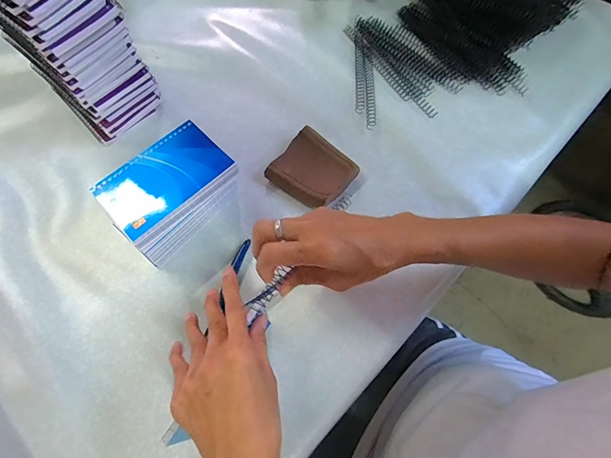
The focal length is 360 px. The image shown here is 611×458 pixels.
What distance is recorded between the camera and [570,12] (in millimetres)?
570

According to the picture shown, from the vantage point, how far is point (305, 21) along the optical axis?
561 mm

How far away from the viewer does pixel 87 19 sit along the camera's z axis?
34.5 cm

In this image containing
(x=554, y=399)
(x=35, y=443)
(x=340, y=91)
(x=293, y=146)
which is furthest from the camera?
(x=340, y=91)

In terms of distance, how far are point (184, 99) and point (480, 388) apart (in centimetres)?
50.9

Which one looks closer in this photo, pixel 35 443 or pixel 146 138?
pixel 35 443

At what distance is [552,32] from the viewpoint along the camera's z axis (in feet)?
1.851

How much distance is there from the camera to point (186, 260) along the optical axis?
40.5 cm

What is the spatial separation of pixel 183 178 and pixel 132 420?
24.6cm

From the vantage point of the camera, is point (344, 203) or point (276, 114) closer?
point (344, 203)

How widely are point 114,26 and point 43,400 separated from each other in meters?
0.397

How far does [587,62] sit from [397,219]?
1.565 ft

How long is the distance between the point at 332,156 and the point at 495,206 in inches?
8.24

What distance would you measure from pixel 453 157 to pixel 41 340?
0.524 m

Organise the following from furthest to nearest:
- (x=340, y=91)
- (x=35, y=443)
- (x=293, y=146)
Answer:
(x=340, y=91)
(x=293, y=146)
(x=35, y=443)

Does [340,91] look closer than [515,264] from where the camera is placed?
No

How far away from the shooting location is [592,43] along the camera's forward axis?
580mm

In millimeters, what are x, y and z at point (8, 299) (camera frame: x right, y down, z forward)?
(-329, 78, 371)

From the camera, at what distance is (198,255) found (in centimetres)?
40.7

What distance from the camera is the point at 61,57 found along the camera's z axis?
347 millimetres

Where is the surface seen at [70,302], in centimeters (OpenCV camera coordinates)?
(-26.0, 8.2, 37.6)

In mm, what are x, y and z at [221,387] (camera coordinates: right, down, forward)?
(-60, 113, 252)

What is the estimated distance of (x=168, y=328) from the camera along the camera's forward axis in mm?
377
